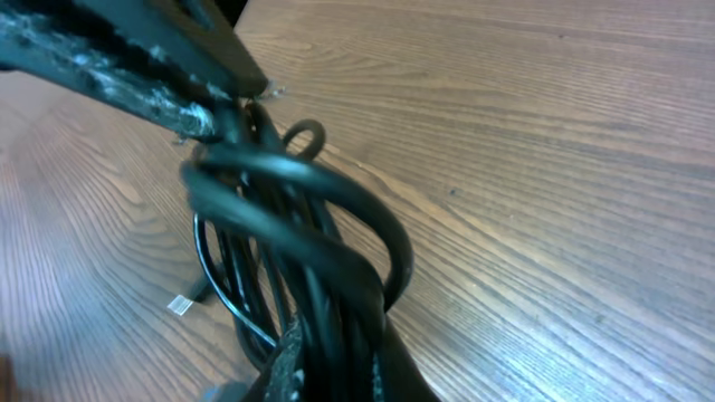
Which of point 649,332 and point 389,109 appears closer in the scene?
point 649,332

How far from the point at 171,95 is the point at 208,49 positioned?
0.038ft

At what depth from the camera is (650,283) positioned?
201 mm

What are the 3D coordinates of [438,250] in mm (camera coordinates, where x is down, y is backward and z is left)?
(36, -256, -59)

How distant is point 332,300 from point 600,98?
0.298 metres

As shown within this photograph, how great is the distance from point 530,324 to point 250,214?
199 mm

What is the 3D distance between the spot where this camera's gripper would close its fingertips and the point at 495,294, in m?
0.161

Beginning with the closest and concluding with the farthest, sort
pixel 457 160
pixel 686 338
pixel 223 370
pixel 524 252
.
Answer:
pixel 686 338
pixel 524 252
pixel 223 370
pixel 457 160

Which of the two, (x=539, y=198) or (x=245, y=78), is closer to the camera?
(x=245, y=78)

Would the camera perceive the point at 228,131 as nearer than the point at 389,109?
Yes

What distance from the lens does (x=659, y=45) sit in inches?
11.27

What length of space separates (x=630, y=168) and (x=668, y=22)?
155 mm

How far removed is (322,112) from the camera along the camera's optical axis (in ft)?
1.274

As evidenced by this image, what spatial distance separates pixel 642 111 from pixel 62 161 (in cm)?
71.6

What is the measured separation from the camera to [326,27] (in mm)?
490

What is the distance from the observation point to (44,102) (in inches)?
27.67

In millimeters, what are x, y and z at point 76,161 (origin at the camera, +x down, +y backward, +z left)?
(-56, -530, 411)

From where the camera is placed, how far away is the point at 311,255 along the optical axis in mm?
72

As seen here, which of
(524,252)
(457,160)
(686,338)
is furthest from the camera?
(457,160)

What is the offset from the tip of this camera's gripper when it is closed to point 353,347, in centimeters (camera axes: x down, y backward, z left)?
(-0.3, 1.8, 0.0)

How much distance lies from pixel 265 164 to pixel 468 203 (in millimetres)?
222

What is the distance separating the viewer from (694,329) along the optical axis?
0.603ft

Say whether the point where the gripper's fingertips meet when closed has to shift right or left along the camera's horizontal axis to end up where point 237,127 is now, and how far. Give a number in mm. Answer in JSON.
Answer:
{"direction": "left", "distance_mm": 24}

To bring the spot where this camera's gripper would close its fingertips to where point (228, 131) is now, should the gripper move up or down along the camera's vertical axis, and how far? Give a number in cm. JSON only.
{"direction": "up", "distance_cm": 4.9}

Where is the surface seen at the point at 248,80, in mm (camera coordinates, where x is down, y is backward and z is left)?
(-23, -69, 20)

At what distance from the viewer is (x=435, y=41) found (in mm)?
388

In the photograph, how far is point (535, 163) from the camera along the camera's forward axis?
0.874 feet
